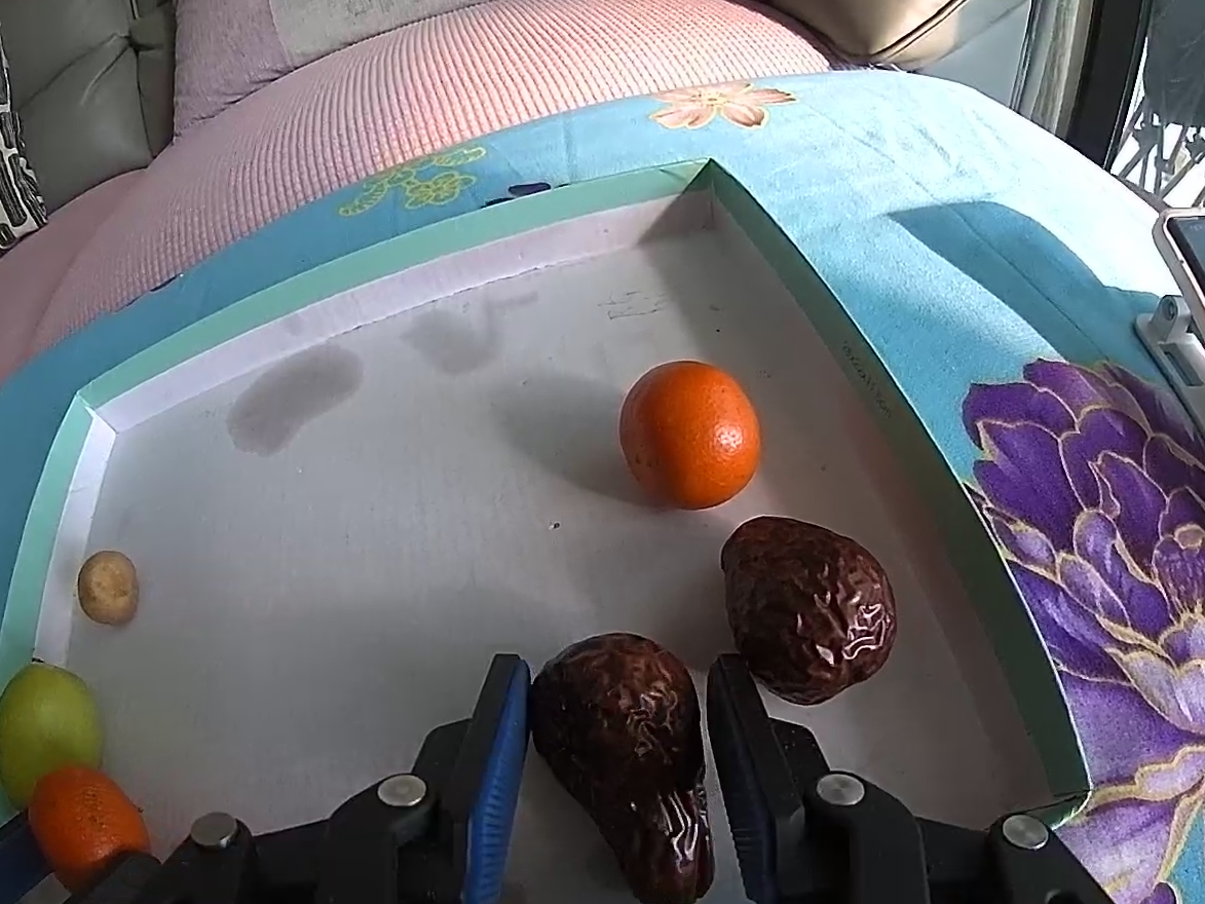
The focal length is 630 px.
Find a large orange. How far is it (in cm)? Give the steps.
Location: (687, 419)
Edges: (666, 364), (713, 504)
Apparent span = √((713 − 666)² + (504 − 364)²) = 148 px
Physical span ≈ 3.4 cm
Depth = focal length × physical span / apparent span = 630 × 3.4 / 148 = 14.5 cm
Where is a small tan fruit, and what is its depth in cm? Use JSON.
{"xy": [105, 576], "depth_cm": 15.6}
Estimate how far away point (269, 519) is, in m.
0.180
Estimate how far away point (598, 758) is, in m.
0.105
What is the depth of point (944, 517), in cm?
13.0
